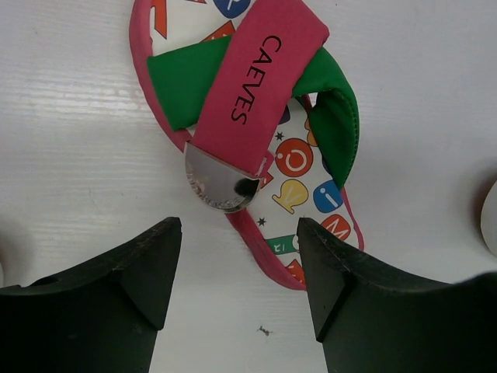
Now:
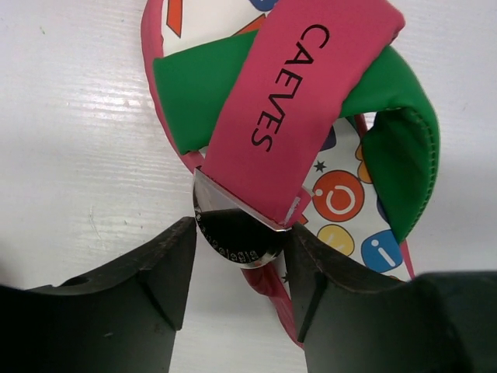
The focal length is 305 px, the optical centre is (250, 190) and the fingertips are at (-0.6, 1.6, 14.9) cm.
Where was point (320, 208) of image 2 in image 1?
[281, 167]
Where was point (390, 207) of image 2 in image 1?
[331, 162]
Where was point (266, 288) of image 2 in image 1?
[245, 230]
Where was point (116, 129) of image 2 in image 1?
[109, 115]
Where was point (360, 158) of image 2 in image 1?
[308, 128]
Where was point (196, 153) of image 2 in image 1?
[184, 130]
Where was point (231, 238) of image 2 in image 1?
[218, 191]
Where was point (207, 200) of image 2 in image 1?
[198, 165]
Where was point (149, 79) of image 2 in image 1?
[139, 73]
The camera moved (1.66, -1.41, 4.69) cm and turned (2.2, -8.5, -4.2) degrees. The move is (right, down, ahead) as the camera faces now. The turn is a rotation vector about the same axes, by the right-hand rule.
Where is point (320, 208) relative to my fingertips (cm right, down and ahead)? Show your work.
Same point in image 1: (281, 167)
Lens distortion: small
With the camera's turn undone = (281, 167) rotated by (-2.2, 8.5, 4.2) degrees = (329, 182)
Shift in y = 182 - 208 = -26 px
Pixels from centre = 182 - 190 = -8 px
Depth = (focal length * move down - pixels from centre * move ahead) / shift = (305 * (-1.41) - (-8) * 4.69) / (-26) = (-430.05 - (-37.52)) / (-26) = -392.53 / (-26) = 15.1 cm
Right of the camera = (x - centre x) * depth / focal length = (320 - 250) * 15.1 / 305 = 3.5 cm
Down from the camera = (y - centre y) * depth / focal length = (208 - 190) * 15.1 / 305 = 0.9 cm
Offset = (right, down, depth) - fingertips = (3.5, 0.9, 15.1) - (-0.6, 1.6, 14.9) = (4.1, -0.7, 0.2) cm
If I closed now, would that point be between the fingertips? maybe
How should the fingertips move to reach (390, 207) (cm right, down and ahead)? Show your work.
Same point in image 1: (331, 162)
Lens distortion: small
With the camera's turn undone = (331, 162) rotated by (-2.2, 8.5, 4.2) degrees = (383, 181)
Shift in y = 181 - 207 = -26 px
Pixels from centre = 181 - 190 = -9 px
Depth = (focal length * move down - pixels from centre * move ahead) / shift = (305 * (-1.41) - (-9) * 4.69) / (-26) = (-430.05 - (-42.21)) / (-26) = -387.84 / (-26) = 14.9 cm
Right of the camera = (x - centre x) * depth / focal length = (390 - 250) * 14.9 / 305 = 6.8 cm
Down from the camera = (y - centre y) * depth / focal length = (207 - 190) * 14.9 / 305 = 0.8 cm
Offset = (right, down, depth) - fingertips = (6.8, 0.8, 14.9) - (-0.6, 1.6, 14.9) = (7.4, -0.8, 0.0) cm
If I closed now, would that point be between the fingertips? no
